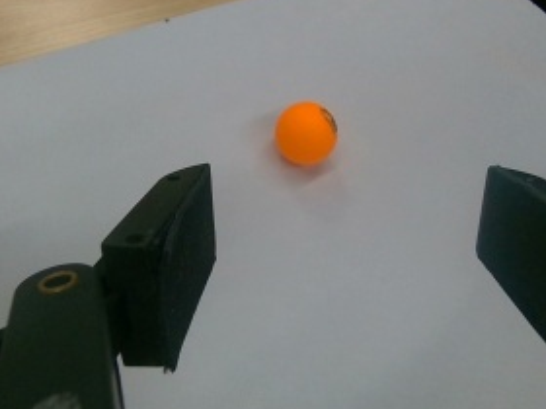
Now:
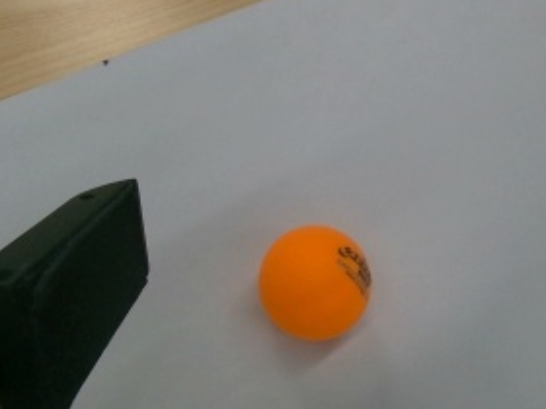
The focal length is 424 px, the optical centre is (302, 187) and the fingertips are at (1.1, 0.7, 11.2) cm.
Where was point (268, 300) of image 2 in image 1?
[279, 141]
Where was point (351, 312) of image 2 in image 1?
[327, 142]
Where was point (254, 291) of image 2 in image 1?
[271, 140]
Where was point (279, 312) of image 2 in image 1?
[285, 148]
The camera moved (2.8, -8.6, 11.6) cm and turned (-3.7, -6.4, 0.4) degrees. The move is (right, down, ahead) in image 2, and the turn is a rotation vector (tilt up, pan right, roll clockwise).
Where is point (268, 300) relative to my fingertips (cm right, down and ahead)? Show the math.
Match in image 1: (279, 141)
Lens distortion: small
Corrected for the turn = (279, 141) rotated by (3.7, 6.4, -0.4) degrees = (326, 113)
Parallax in y = 113 - 300 = -187 px
Pixels from centre = 113 - 187 = -74 px
Depth = (focal length · move down - pixels from centre · move ahead) / parallax = (424 · (-8.6) - (-74) · 11.6) / (-187) = (-3646.4 - (-858.4)) / (-187) = -2788 / (-187) = 14.9 cm
Right of the camera = (x - centre x) · depth / focal length = (268 - 302) · 14.9 / 424 = -1.2 cm
Down from the camera = (y - centre y) · depth / focal length = (300 - 187) · 14.9 / 424 = 4.0 cm
Offset = (right, down, depth) - fingertips = (-1.2, 4.0, 14.9) - (1.1, 0.7, 11.2) = (-2.3, 3.3, 3.7) cm
Between the fingers? no
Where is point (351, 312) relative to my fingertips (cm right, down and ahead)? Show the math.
Match in image 1: (327, 142)
Lens distortion: small
Corrected for the turn = (327, 142) rotated by (3.7, 6.4, -0.4) degrees = (375, 113)
Parallax in y = 113 - 312 = -199 px
Pixels from centre = 113 - 187 = -74 px
Depth = (focal length · move down - pixels from centre · move ahead) / parallax = (424 · (-8.6) - (-74) · 11.6) / (-199) = (-3646.4 - (-858.4)) / (-199) = -2788 / (-199) = 14.0 cm
Right of the camera = (x - centre x) · depth / focal length = (351 - 302) · 14.0 / 424 = 1.6 cm
Down from the camera = (y - centre y) · depth / focal length = (312 - 187) · 14.0 / 424 = 4.1 cm
Offset = (right, down, depth) - fingertips = (1.6, 4.1, 14.0) - (1.1, 0.7, 11.2) = (0.5, 3.4, 2.8) cm
Between the fingers? no
